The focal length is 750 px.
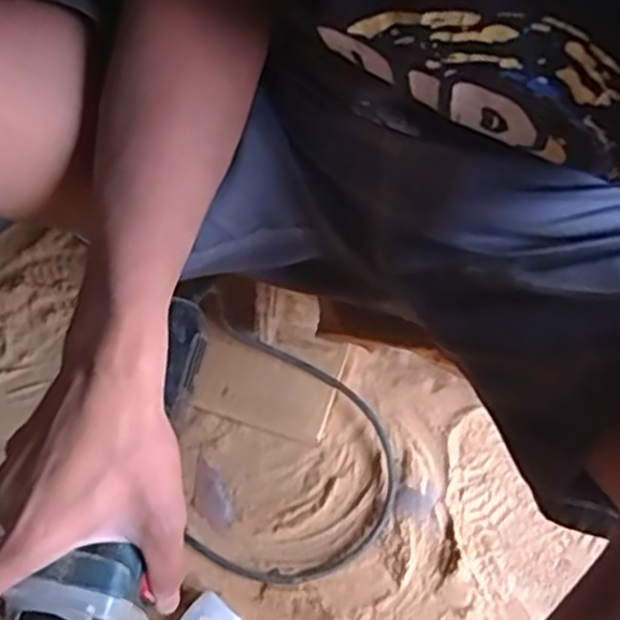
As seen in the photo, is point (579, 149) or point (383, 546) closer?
point (579, 149)

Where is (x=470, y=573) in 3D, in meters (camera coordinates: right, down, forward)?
(0.139, 0.230, 0.651)

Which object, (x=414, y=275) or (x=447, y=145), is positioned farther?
(x=414, y=275)

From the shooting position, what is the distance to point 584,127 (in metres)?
0.31

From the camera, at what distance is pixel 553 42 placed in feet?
0.94

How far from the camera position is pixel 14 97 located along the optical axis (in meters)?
0.42

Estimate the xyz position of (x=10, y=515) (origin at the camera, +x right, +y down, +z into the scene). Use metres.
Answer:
(-0.147, 0.101, 0.354)

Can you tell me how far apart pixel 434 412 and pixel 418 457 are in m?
0.05

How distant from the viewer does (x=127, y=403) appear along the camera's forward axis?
0.36 m

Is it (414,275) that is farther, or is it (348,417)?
(348,417)

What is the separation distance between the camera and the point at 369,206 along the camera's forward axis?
1.477ft

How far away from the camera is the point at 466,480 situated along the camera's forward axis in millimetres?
694

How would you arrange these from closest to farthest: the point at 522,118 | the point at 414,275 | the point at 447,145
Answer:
the point at 522,118 < the point at 447,145 < the point at 414,275

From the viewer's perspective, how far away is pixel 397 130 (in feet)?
1.33

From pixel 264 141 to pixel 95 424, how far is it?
0.680ft

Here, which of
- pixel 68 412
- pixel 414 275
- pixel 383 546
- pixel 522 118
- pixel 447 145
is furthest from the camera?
pixel 383 546

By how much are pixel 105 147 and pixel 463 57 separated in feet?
0.65

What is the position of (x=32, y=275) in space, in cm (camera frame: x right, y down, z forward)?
(-30.1, -3.7, 79.3)

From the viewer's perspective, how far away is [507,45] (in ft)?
0.97

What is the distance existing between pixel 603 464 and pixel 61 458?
11.20 inches

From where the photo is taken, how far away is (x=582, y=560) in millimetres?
664

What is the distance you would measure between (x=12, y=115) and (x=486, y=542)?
521 mm

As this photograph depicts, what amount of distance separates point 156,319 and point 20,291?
466mm
